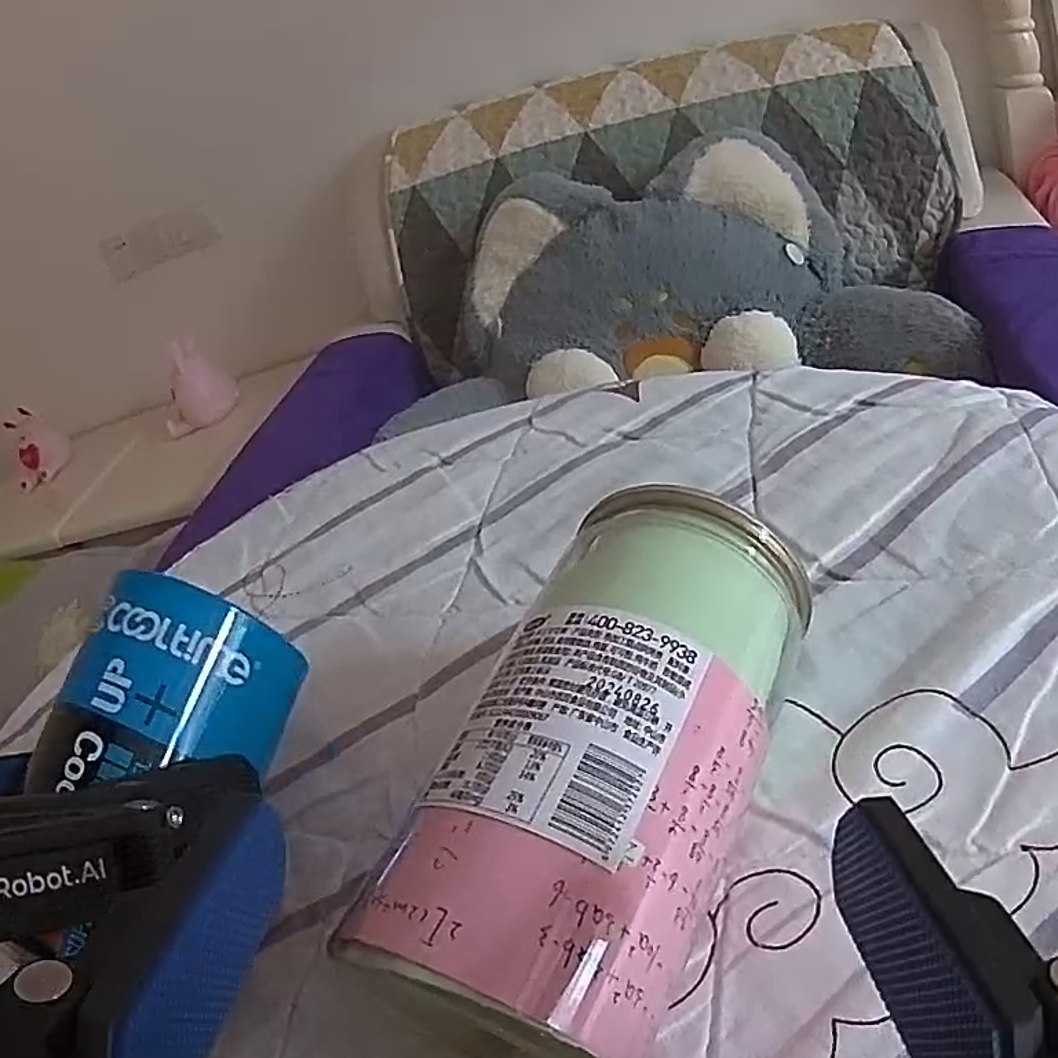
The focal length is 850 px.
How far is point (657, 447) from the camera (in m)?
0.344
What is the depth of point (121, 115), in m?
1.069
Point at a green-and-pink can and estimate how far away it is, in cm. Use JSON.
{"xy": [536, 908], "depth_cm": 13.9}
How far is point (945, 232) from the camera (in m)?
0.779
